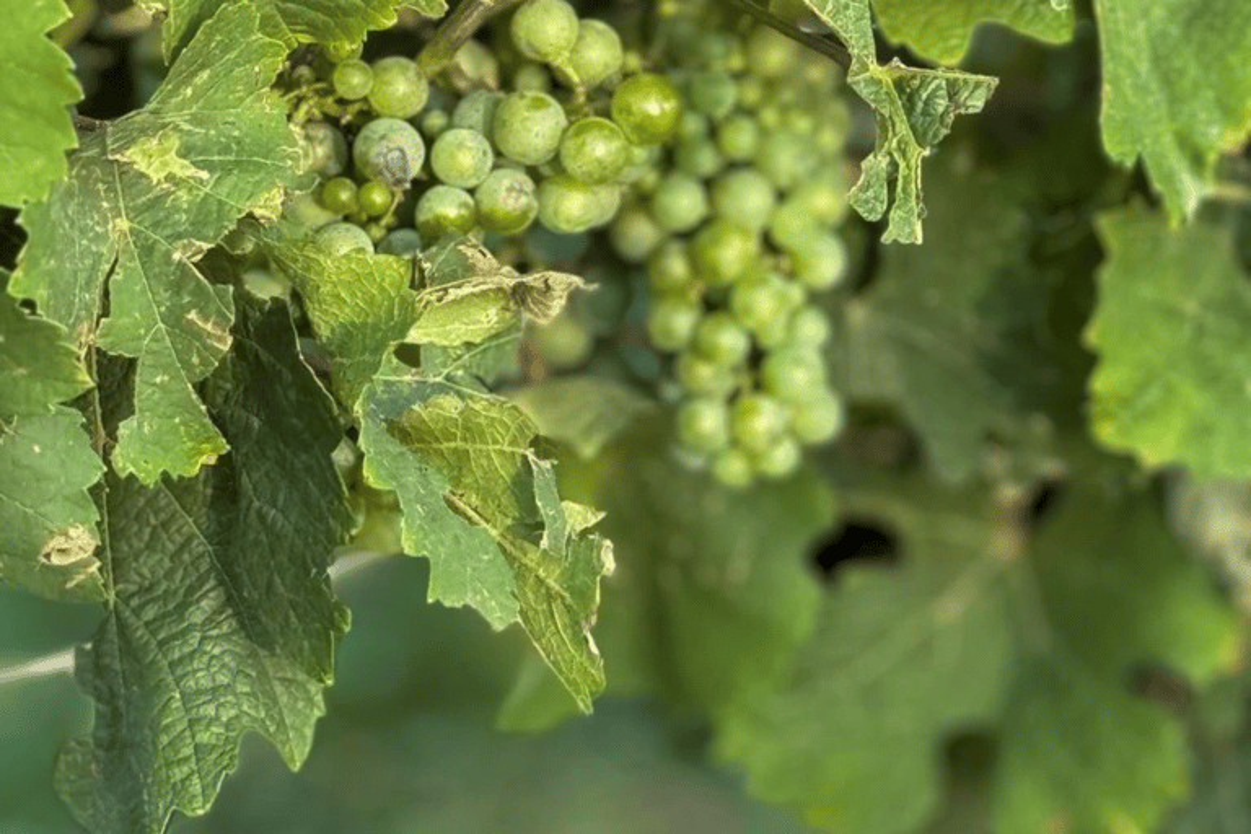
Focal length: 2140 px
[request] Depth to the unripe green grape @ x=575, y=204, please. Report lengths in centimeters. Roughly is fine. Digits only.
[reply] 40
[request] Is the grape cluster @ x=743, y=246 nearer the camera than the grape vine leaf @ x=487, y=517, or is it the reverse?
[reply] grape vine leaf
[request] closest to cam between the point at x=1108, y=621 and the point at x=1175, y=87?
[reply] point at x=1175, y=87
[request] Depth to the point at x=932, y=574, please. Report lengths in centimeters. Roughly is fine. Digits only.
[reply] 62
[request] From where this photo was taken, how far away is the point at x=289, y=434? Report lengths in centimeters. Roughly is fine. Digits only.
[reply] 38
